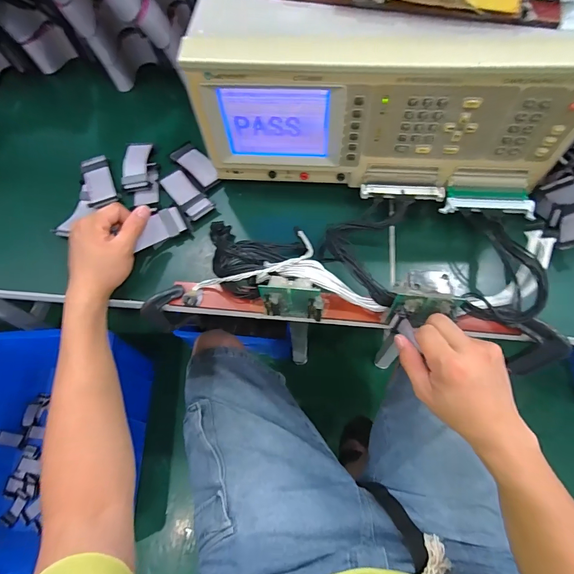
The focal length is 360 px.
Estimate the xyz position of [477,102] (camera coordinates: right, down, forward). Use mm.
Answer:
(194, -187, 365)

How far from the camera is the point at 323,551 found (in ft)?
1.387

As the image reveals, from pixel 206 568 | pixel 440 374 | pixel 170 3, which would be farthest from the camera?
pixel 170 3

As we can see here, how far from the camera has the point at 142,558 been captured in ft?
3.225

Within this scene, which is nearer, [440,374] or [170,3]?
[440,374]

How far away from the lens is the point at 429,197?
0.451m

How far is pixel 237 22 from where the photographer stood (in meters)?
0.380

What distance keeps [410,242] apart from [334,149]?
0.173 meters

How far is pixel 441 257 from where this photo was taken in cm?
48.7

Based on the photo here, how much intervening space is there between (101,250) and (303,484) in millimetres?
404

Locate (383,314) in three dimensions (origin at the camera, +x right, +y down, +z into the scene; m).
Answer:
(0.113, 0.032, 0.413)

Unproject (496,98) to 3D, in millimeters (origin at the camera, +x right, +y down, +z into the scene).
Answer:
(209, -188, 359)

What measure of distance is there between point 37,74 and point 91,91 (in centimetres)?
14.0

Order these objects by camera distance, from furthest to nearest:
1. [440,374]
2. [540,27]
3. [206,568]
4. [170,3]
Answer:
[170,3] → [206,568] → [540,27] → [440,374]

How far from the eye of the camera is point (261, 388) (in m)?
0.596

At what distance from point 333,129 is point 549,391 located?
1.159m

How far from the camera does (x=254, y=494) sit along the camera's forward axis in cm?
46.6

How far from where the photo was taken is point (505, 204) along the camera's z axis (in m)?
0.444

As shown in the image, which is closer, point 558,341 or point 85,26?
point 558,341

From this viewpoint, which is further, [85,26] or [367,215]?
[85,26]

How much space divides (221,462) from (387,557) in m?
0.240

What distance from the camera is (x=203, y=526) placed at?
47.8 cm

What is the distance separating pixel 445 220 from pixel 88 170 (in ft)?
1.689
